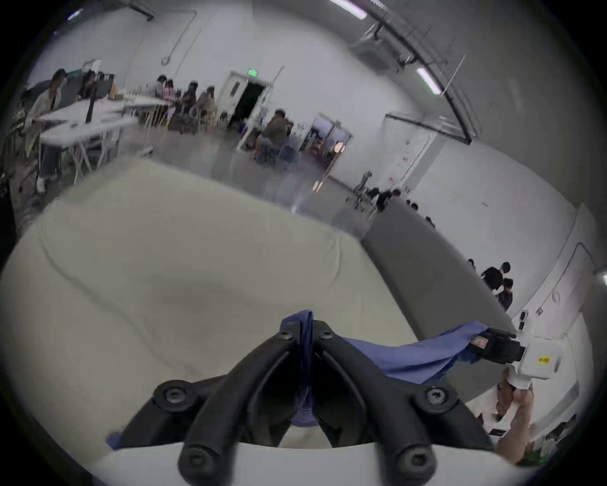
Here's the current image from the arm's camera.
Q1. Depth check: which is nearer the camera, the spot at (197, 138) or the spot at (386, 104)?
A1. The spot at (197, 138)

Q2. What's the camera depth reading for the spot at (241, 345)?
A2. 0.43 m

Q3. How much distance lies between the spot at (386, 104) and the spot at (336, 238), point to point?
A3. 7.55 m

Q4. How much is the distance from the spot at (197, 138) to the spot at (197, 226)?
A4. 4.01 m

Q5. Next, the distance between the spot at (386, 163) and the spot at (374, 144).
A5. 1.15 m

Q6. Where along the depth axis is the spot at (336, 238), counting from the camera?
A6. 1.34 m

Q7. Depth to the spot at (386, 163), please.
A7. 7.13 m

Q8. Seen from the camera, which is farther off, the spot at (197, 226) or the spot at (374, 144)?
A8. The spot at (374, 144)

